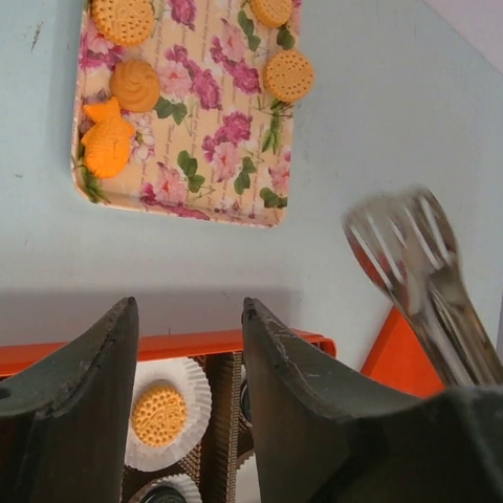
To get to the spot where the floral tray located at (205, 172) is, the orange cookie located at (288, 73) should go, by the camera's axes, 3.1 inches to the left, 3.9 inches down and 1.1 inches back.
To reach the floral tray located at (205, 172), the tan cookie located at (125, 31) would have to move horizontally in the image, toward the right.
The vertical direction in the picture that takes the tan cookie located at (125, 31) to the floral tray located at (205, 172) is down.
